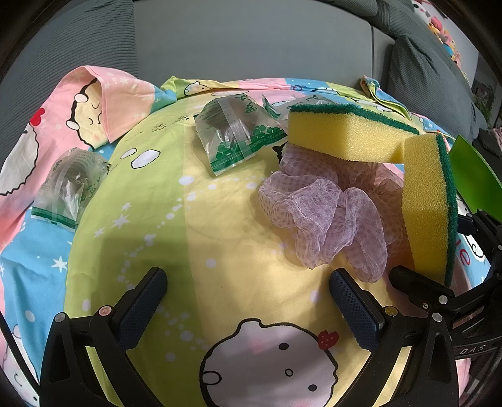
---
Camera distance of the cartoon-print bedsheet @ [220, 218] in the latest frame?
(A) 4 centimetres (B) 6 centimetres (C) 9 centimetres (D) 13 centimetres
(D) 13 centimetres
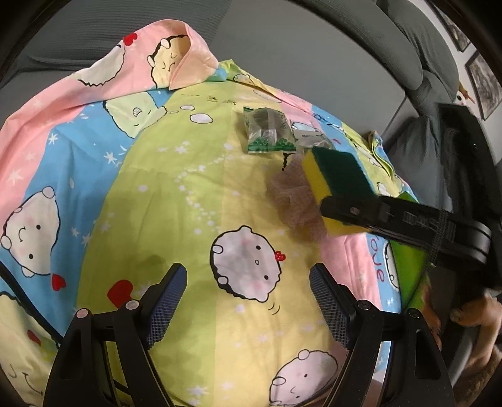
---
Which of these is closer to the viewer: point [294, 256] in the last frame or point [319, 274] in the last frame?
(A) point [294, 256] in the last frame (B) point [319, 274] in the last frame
(B) point [319, 274] in the last frame
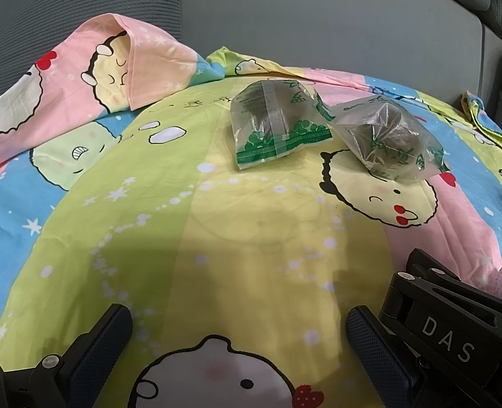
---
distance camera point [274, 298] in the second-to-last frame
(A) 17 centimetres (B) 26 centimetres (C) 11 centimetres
(A) 17 centimetres
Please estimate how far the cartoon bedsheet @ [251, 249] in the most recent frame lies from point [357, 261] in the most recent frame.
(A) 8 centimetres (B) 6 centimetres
(B) 6 centimetres
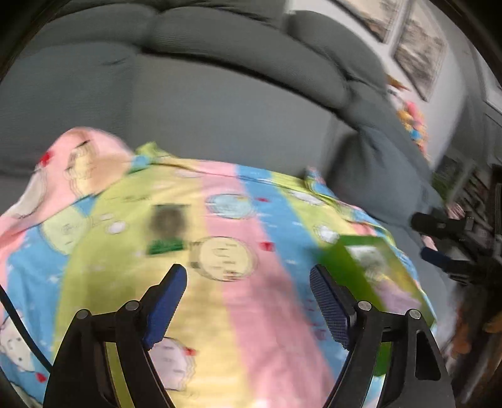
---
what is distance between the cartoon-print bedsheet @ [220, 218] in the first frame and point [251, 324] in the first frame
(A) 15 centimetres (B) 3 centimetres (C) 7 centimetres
(C) 7 centimetres
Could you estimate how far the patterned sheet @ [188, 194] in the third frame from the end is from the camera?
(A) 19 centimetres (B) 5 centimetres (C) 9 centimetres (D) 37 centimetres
(A) 19 centimetres
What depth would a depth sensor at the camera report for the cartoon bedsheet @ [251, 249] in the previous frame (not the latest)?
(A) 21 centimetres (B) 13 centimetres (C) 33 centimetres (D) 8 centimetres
(B) 13 centimetres
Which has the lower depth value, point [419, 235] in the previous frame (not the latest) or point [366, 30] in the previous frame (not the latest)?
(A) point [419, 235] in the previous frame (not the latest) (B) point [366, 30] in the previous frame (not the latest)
(A) point [419, 235] in the previous frame (not the latest)
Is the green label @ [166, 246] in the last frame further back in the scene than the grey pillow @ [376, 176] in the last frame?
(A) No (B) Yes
(A) No
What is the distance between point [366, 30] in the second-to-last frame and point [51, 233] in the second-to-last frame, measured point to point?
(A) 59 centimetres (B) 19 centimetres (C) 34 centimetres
(A) 59 centimetres
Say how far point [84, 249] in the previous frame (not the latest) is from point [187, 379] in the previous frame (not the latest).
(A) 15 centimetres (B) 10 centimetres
(B) 10 centimetres
